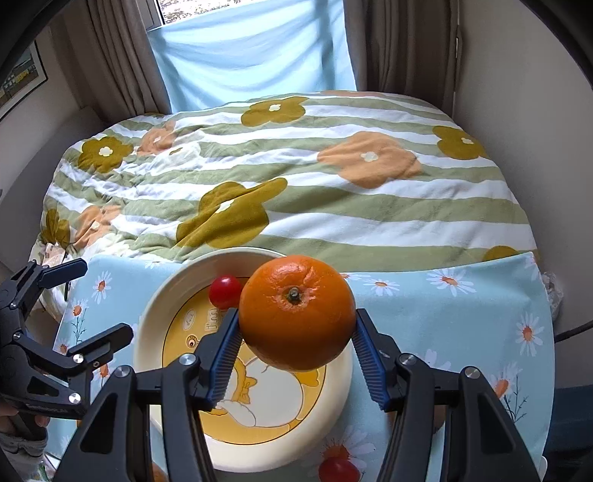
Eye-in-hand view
- How far from the camera would you say the point at (358, 384) is? In cm, please. Roughly is fine.
- 16cm
- Roughly how far is the point at (458, 339) from the point at (360, 213) in the actual scene? In cm, please. Roughly is fine.
- 37cm
- Checking: how far is the point at (286, 99) from my camera right now? In cm, please. Roughly is fine.
- 86cm
- How far off is the point at (174, 142) from the point at (223, 441)? In cm, please. Roughly is fine.
- 103cm
- Estimate how far from the lens the point at (360, 213) is. In cm, please. Roughly is fine.
- 50cm
